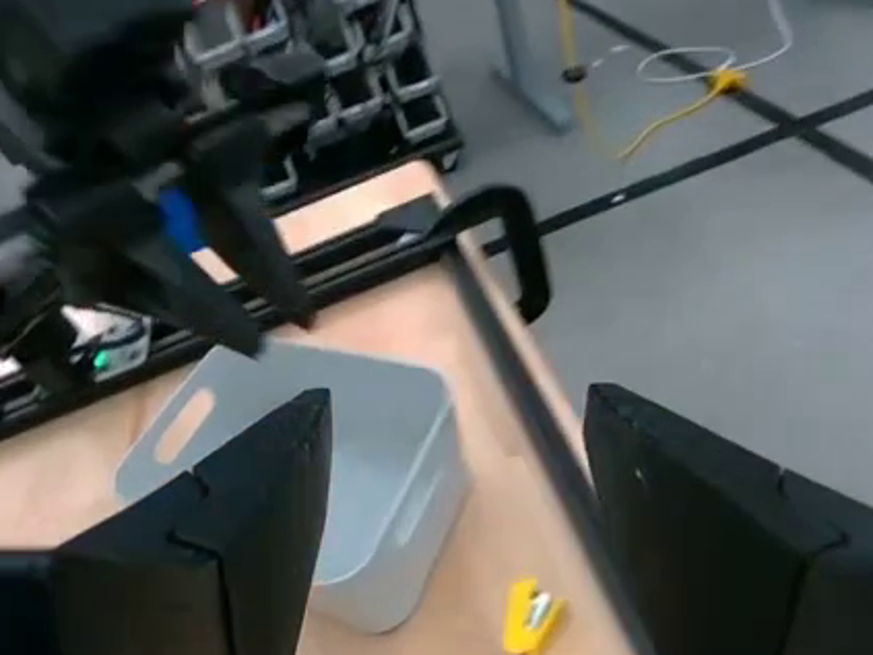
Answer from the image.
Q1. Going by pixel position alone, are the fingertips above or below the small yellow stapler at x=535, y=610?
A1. The fingertips appear above the small yellow stapler at x=535, y=610 in the camera image.

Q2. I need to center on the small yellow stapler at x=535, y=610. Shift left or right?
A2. Should be right.

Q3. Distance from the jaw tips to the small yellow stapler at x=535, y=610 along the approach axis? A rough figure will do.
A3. Roughly 16cm.

